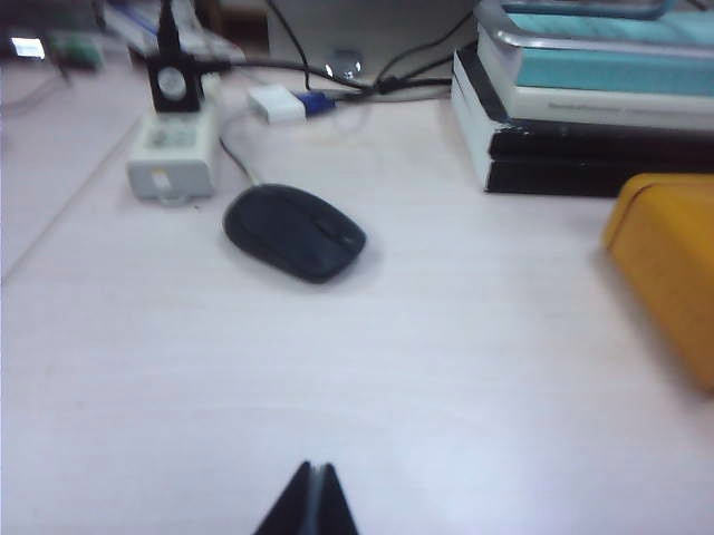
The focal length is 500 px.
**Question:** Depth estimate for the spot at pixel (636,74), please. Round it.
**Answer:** 40 cm from the camera.

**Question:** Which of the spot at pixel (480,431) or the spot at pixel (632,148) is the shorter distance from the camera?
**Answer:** The spot at pixel (480,431), by the look of it.

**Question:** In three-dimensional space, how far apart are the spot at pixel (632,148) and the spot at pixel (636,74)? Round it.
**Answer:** 6 cm

